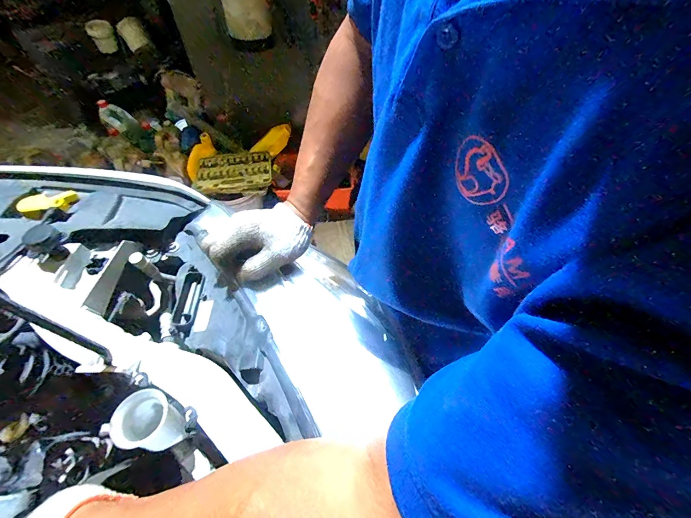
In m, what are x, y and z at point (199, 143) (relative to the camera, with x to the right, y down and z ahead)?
(-0.751, -0.591, 1.637)

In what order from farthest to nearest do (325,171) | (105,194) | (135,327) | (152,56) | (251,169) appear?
(152,56) → (251,169) → (105,194) → (135,327) → (325,171)

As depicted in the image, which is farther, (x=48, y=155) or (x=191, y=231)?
(x=48, y=155)

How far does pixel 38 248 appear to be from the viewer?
0.425 metres

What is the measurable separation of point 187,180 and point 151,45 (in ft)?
2.848

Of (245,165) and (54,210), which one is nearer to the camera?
(54,210)

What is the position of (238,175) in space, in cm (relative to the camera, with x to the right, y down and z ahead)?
(-47.7, -37.1, 141.7)

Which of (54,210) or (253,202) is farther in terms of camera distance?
(253,202)

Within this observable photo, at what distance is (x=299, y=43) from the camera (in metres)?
1.572

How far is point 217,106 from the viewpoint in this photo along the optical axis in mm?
1707

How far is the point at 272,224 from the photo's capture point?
0.386m

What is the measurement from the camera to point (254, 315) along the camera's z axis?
14.29 inches

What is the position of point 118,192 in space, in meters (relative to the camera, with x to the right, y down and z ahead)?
(-0.372, -0.109, 0.523)

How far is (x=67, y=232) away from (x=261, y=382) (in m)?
0.363

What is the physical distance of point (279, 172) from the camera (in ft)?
5.090

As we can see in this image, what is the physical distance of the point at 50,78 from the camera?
1.534 metres

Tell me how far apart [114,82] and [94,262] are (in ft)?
6.204

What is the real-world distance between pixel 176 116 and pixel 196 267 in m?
1.863

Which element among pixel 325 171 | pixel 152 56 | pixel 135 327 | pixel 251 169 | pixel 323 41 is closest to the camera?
pixel 325 171

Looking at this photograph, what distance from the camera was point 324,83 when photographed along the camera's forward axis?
1.297 ft

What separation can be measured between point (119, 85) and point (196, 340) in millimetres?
2069

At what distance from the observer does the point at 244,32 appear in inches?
54.07

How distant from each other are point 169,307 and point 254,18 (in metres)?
1.385
